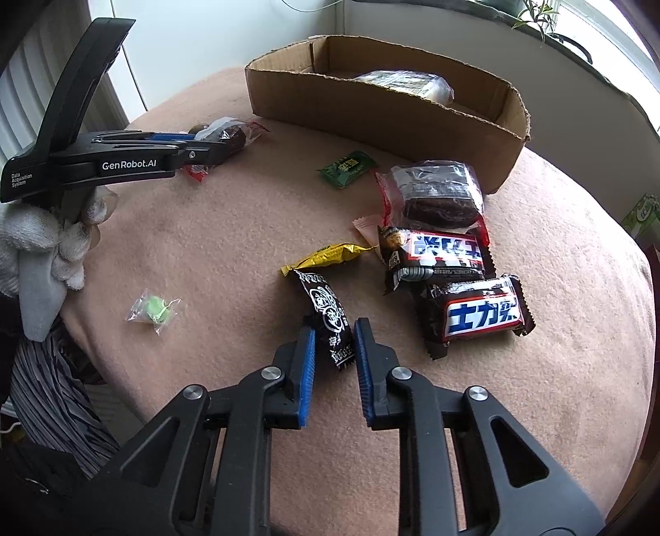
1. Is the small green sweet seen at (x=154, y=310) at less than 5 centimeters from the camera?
no
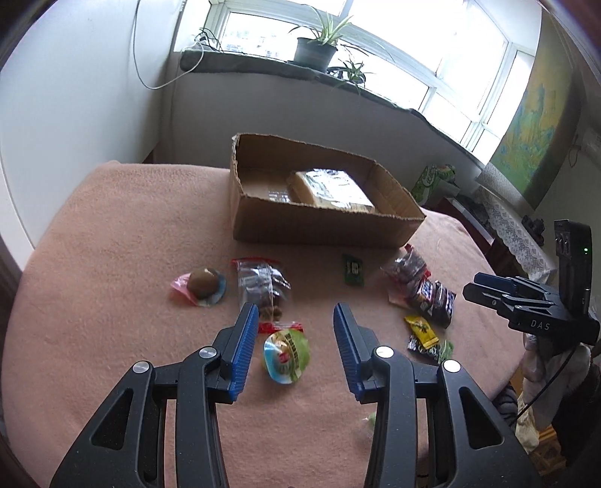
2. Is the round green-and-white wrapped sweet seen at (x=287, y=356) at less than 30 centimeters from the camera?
yes
